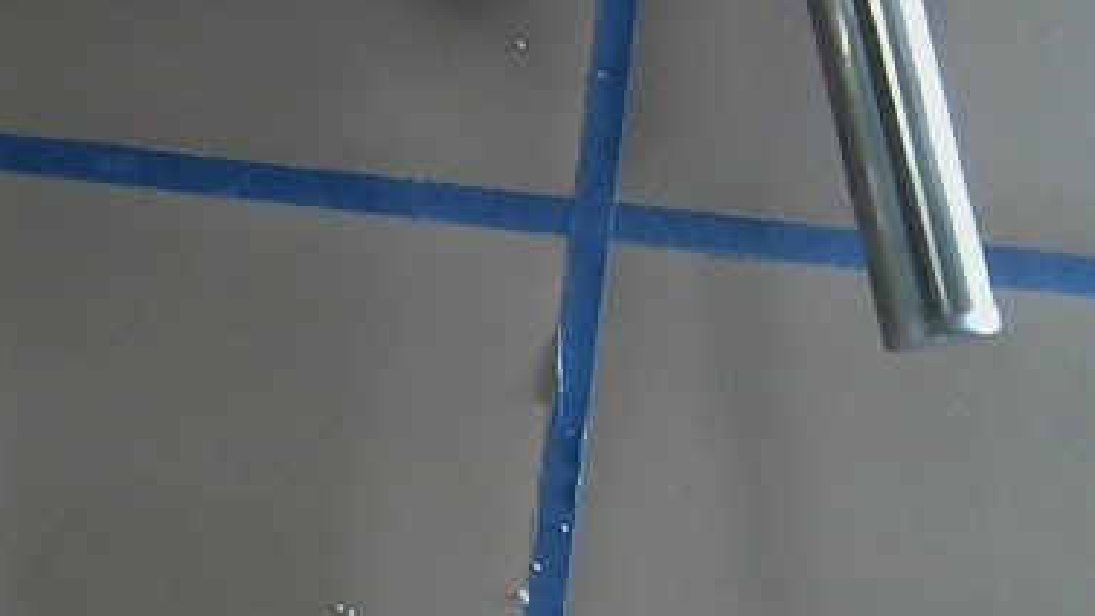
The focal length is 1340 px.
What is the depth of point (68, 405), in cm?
33.9
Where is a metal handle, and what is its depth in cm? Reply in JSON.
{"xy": [930, 277], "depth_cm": 22.0}
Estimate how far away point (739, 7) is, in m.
0.33
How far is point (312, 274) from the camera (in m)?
0.34
